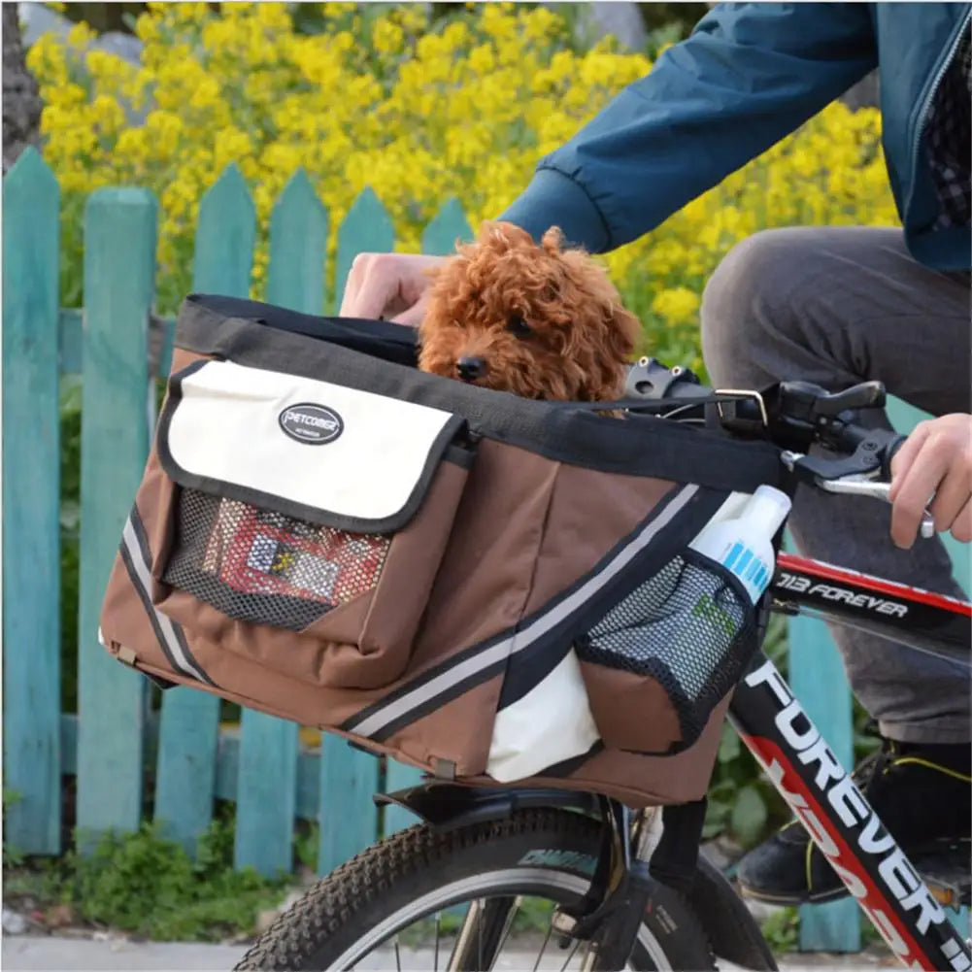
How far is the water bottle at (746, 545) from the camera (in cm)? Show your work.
Opposite edges: (789, 497), (723, 568)
Real size ≈ 7.1 cm
Apparent size = √((789 − 723)² + (568 − 497)²) = 97 px
Focal length ≈ 3610 px
Depth = focal length × real size ÷ apparent size = 3610 × 7.1 ÷ 97 = 264.2 cm
